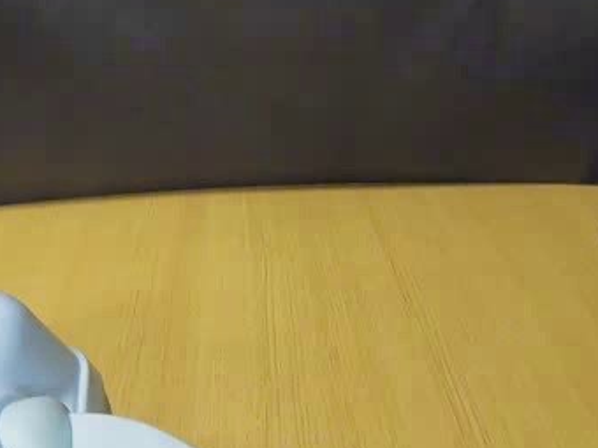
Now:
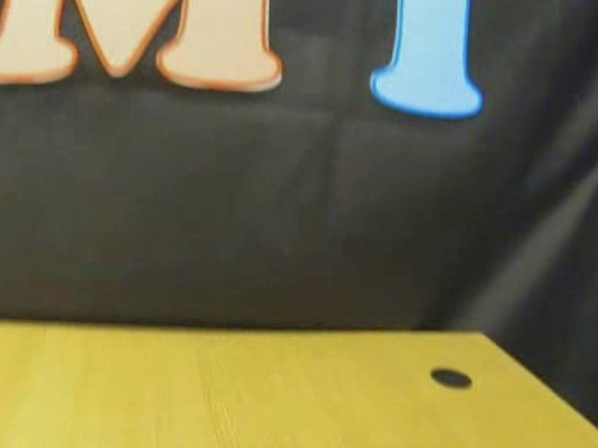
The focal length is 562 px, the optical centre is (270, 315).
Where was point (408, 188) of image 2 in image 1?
[574, 44]
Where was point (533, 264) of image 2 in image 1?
out of view
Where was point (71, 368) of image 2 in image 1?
[248, 240]
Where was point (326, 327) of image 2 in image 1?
[494, 183]
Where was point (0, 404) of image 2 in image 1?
[184, 288]
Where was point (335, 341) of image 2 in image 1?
[506, 199]
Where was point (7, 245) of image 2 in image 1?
[160, 118]
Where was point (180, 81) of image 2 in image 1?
out of view
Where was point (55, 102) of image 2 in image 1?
out of view
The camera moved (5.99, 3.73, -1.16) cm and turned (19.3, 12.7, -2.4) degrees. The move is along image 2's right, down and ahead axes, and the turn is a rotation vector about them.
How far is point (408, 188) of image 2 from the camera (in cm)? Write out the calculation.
In image 1: (574, 44)
Lens distortion: too large to triangulate
Depth: about 69.9 cm
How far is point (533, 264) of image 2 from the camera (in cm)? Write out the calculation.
In image 1: out of view, so can't triangulate
Depth: about 79.9 cm
